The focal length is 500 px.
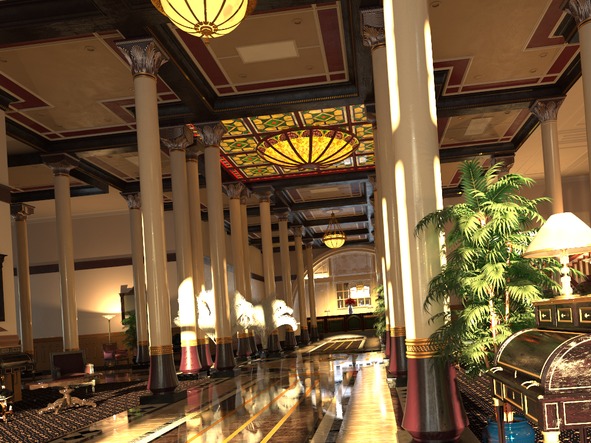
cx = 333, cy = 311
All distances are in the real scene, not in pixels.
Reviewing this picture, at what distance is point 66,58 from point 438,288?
906 centimetres

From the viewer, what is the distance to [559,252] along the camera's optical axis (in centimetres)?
261

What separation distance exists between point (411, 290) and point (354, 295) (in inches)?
1159

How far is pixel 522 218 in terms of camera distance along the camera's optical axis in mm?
3382

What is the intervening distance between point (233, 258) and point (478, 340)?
45.6 feet

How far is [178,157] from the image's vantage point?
38.3ft

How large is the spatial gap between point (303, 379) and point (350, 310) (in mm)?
20839

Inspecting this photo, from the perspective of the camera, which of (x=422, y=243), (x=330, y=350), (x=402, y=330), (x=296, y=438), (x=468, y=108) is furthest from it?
(x=330, y=350)

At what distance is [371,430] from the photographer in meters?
4.92

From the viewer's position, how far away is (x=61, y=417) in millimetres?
7434

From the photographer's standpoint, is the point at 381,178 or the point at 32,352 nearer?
the point at 381,178

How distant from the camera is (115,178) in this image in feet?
52.3

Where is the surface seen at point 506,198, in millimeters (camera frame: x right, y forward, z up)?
(1223, 3613, 812)

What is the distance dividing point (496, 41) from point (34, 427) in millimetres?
10158

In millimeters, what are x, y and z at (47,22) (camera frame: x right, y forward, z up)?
(-4367, 7518, 4327)

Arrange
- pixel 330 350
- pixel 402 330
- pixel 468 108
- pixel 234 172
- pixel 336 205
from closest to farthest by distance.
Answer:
pixel 402 330 → pixel 468 108 → pixel 234 172 → pixel 330 350 → pixel 336 205

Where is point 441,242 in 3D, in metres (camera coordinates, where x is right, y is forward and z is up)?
(0.80, 3.80, 0.52)

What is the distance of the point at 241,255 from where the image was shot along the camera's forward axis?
54.0 feet

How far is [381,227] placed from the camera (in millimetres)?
11315

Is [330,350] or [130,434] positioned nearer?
[130,434]

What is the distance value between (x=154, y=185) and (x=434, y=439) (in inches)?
258

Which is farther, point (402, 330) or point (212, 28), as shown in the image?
point (402, 330)

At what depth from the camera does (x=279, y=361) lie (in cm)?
1508
